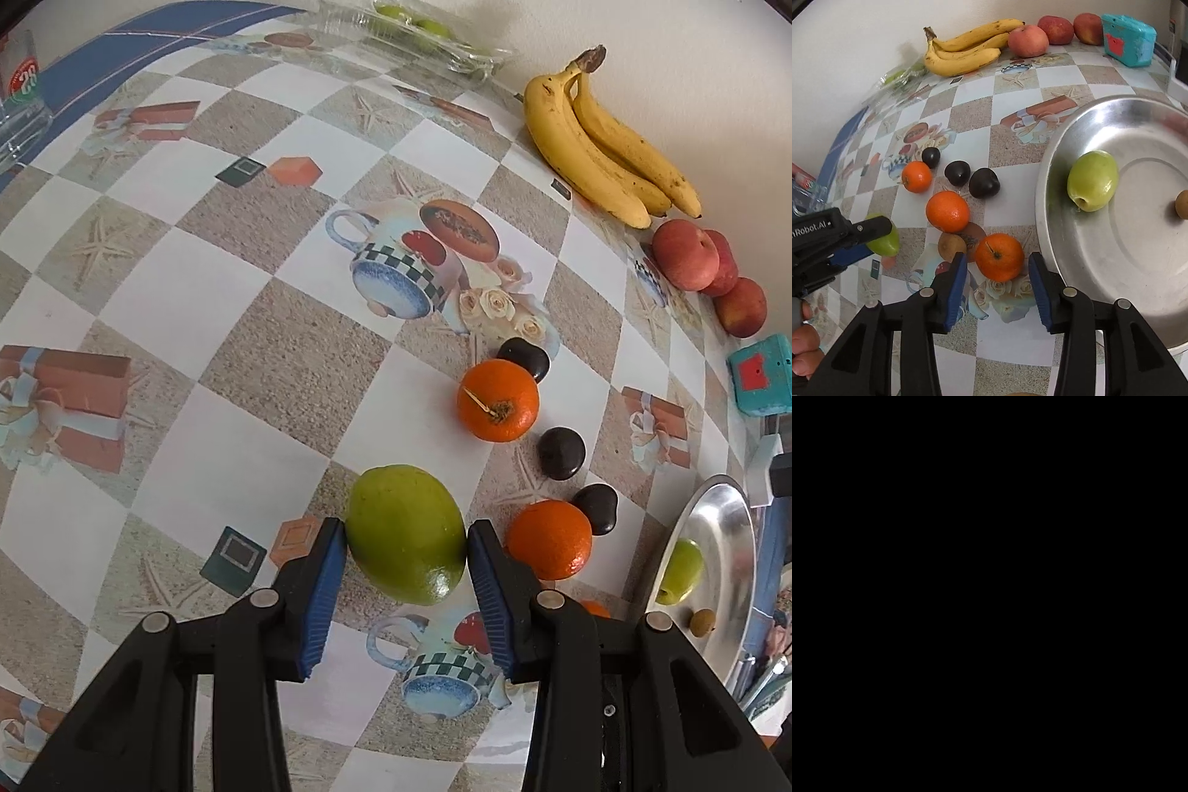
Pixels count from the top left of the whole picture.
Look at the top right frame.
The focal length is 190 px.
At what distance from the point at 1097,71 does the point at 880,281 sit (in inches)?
16.65

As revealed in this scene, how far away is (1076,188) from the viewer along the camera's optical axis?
0.125 metres

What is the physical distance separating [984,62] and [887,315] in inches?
14.71

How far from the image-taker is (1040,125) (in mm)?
192

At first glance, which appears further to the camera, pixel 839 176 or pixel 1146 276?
pixel 839 176

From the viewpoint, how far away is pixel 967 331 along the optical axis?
0.135 m

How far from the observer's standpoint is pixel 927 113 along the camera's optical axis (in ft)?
0.938

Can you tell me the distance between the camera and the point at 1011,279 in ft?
0.423

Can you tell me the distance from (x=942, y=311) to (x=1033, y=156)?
0.516 ft

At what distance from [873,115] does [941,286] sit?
1.754 ft

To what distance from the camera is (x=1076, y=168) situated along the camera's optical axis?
0.127m

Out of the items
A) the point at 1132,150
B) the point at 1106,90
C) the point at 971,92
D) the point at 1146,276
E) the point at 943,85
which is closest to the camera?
the point at 1146,276

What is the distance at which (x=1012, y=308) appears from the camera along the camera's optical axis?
13.2 centimetres

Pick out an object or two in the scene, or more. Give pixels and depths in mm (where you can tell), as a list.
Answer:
- green apple (1093, 184): 116 mm
- teal box (1128, 43)
- smaller orange (916, 176): 190 mm
- small brown fruit (951, 245): 150 mm
- bigger orange (947, 211): 152 mm
- big silver bowl (1154, 269)

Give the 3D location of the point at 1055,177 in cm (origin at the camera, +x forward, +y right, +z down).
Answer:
(13.7, 5.0, -1.6)

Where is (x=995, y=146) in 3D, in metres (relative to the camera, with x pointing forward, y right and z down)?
(0.202, 0.006, -0.057)

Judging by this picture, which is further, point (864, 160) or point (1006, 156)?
point (864, 160)

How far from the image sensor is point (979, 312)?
0.458ft
